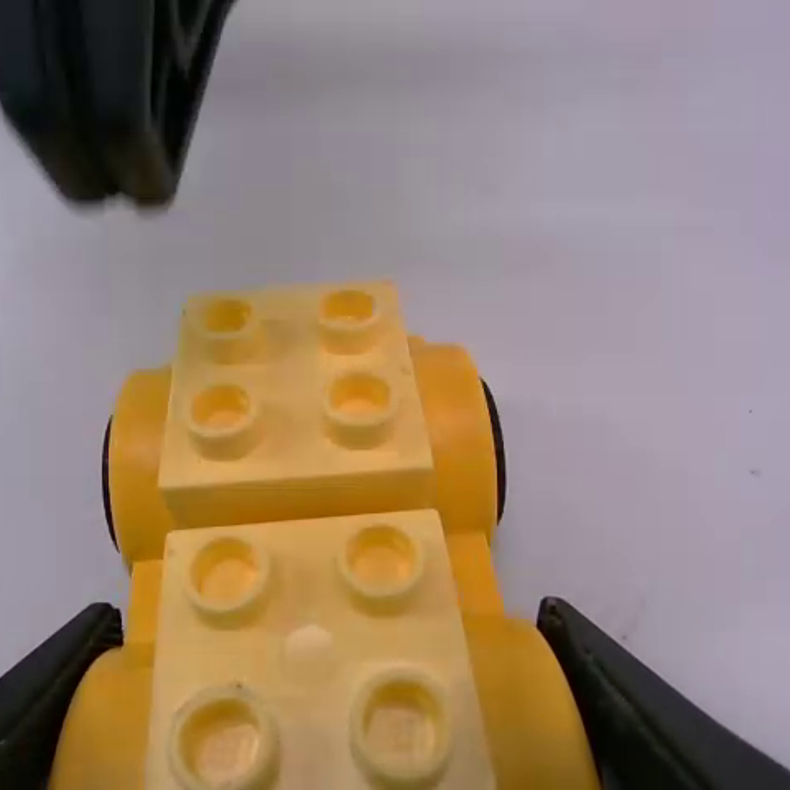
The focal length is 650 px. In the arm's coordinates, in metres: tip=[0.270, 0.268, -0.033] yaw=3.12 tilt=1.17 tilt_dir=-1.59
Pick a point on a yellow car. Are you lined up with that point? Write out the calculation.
Yellow car: at (311, 644)
Going straight down, the gripper lands at: (326, 639)
Gap right in the picture ≈ -0.001 m
Gap up in the picture ≈ -0.012 m
Picture right, in the arm's axes = (cos(yaw), sin(yaw)) = (cos(3.12), sin(3.12)) = (-1.000, 0.022)
Picture up, in the arm's axes = (-sin(yaw), cos(yaw)) = (-0.022, -1.000)
Move = gap right × picture right + gap up × picture up = -0.001 × (-1.000, 0.022) + (-0.012) × (-0.022, -1.000) = (0.001, 0.012) m
Target = tip + move = (0.270, 0.268) + (0.001, 0.012) = (0.271, 0.280) m
Length of the move = √(0.001² + 0.012²) = 0.012 m
Lined up (within 0.02 m)? 0.012 < 0.02, so yes
